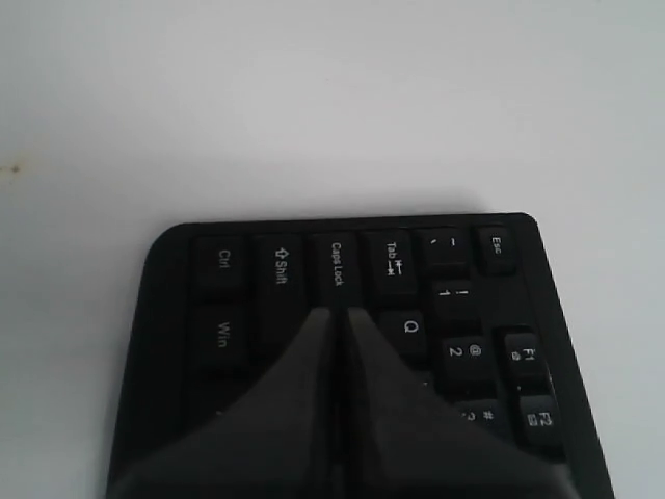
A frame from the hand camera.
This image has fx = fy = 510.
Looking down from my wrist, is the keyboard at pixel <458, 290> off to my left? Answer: Nope
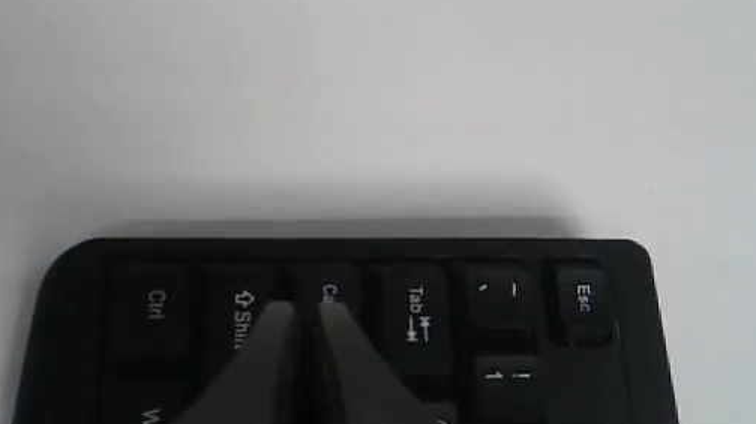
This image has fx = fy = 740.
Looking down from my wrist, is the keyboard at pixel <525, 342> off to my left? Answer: Nope
